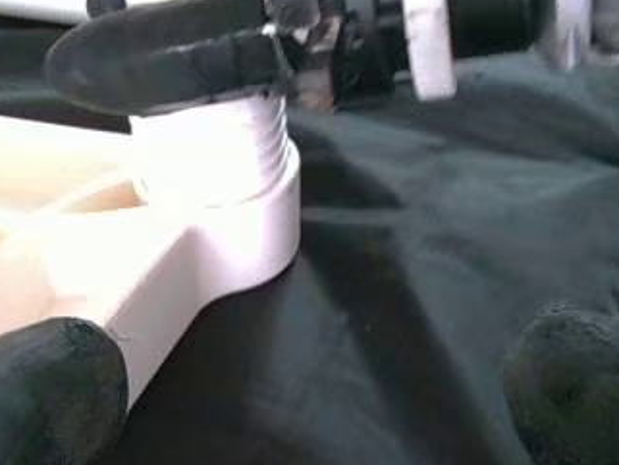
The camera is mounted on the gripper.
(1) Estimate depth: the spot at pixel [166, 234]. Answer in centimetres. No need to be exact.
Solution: About 24cm from the camera.
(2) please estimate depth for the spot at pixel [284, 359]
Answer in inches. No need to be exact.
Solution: Estimated at 10in.
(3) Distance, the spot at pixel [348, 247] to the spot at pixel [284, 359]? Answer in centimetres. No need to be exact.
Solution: Around 6cm.
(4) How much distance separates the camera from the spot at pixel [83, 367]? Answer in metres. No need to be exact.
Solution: 0.09m.
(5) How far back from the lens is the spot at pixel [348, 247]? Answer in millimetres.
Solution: The spot at pixel [348, 247] sits about 286mm away.
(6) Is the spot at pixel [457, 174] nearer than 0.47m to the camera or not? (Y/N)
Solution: Y
